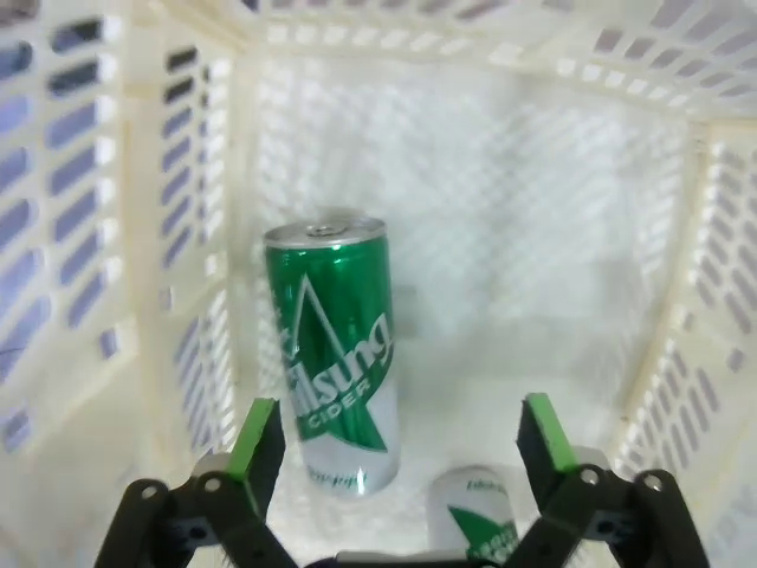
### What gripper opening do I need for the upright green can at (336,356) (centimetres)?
~4.6 cm

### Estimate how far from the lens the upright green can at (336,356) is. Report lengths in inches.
~6.6 in

